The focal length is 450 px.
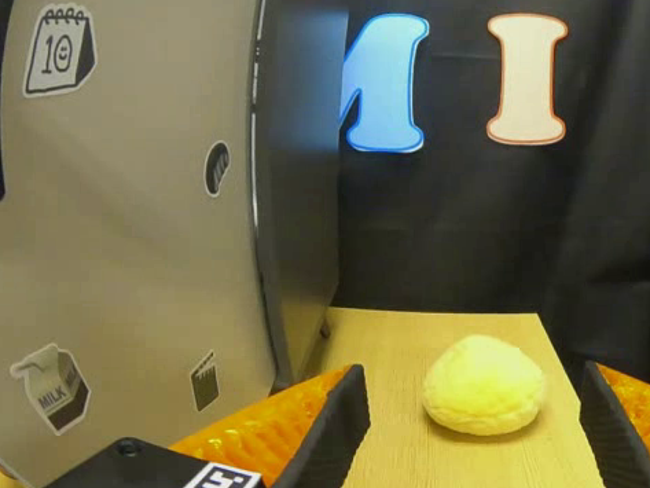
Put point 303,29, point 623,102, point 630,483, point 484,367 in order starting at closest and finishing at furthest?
point 630,483 → point 303,29 → point 484,367 → point 623,102

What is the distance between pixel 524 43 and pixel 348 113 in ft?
1.233

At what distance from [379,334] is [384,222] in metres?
0.242

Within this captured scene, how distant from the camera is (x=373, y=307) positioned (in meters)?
0.901

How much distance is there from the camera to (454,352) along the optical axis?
0.540m

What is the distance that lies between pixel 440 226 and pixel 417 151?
0.170 m

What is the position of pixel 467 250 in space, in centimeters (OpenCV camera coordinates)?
(28.2, 1.8, 83.6)

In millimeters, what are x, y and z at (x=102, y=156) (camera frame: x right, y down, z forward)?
(-118, -44, 200)

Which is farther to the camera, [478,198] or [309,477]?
[478,198]

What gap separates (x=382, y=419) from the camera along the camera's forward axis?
565 mm

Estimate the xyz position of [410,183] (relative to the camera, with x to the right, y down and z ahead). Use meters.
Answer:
(0.159, -0.129, 0.806)

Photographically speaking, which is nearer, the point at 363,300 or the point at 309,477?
the point at 309,477

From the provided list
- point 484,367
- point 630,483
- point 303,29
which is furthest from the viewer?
point 484,367

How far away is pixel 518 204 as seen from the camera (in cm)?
78.8

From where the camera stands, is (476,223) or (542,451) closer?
(542,451)

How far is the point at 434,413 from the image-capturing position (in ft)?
1.681

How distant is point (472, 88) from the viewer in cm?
73.3

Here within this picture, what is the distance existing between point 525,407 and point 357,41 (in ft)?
2.388

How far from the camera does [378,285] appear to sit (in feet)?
2.896

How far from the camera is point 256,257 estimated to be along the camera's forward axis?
1.288ft

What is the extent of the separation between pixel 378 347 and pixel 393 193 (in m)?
0.324

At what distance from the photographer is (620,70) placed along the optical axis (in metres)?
0.647

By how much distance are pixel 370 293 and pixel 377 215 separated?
7.36 inches
